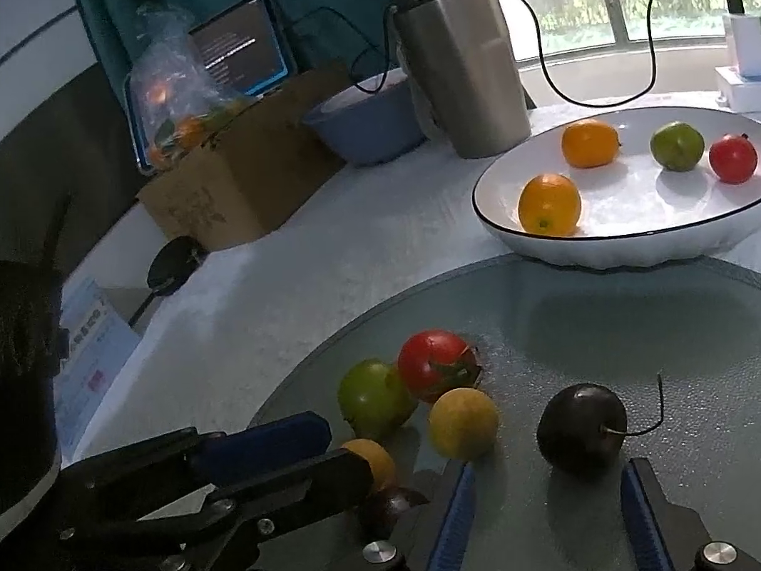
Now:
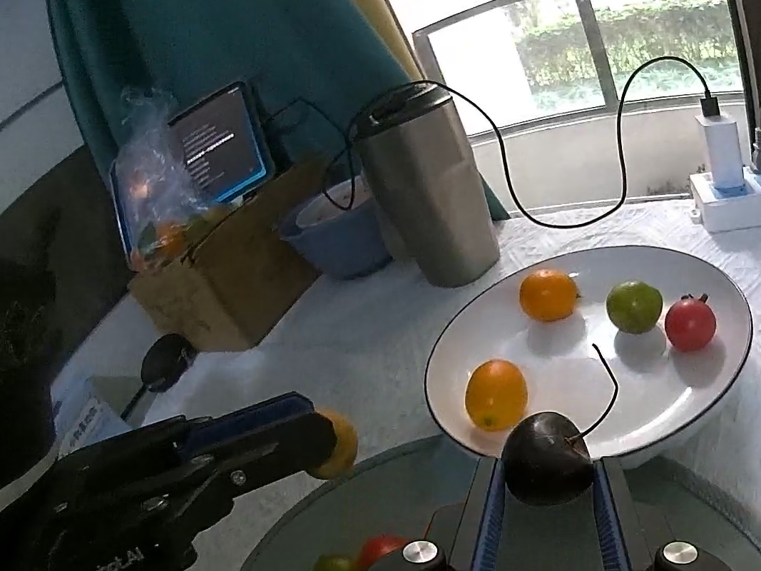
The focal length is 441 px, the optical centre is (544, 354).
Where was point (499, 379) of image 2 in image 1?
[554, 186]
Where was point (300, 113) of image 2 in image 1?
[323, 20]
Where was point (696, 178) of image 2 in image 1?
[721, 70]
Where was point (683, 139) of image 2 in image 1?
[693, 78]
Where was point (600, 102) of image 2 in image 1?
[609, 41]
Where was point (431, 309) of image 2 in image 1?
[464, 175]
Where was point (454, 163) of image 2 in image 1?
[491, 38]
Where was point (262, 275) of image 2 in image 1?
[283, 164]
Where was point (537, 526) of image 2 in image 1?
[599, 321]
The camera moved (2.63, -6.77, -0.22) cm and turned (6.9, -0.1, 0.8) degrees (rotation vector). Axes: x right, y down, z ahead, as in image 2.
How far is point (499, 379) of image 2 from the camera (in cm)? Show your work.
Same point in image 1: (554, 186)
Lens distortion: too large to triangulate
Estimated depth ≈ 20.9 cm
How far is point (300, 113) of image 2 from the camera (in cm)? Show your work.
Same point in image 1: (323, 20)
Lens distortion: too large to triangulate
Estimated depth ≈ 46.1 cm
